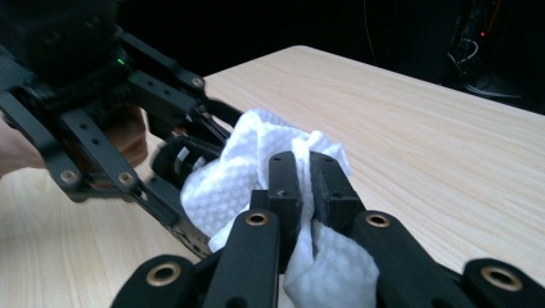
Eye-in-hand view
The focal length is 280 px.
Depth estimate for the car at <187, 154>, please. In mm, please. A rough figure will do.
137 millimeters.
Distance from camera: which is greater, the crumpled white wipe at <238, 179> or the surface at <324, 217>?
The crumpled white wipe at <238, 179>.
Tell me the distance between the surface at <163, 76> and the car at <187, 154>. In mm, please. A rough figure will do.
59 millimeters.
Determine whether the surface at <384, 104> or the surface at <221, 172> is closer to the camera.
The surface at <221, 172>.
